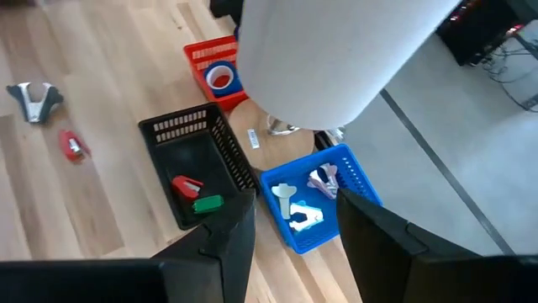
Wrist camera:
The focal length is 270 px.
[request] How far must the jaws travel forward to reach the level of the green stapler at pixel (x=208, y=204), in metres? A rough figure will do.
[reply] Around 0.22 metres
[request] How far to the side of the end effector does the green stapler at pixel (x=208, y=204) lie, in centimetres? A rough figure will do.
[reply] 10 centimetres left
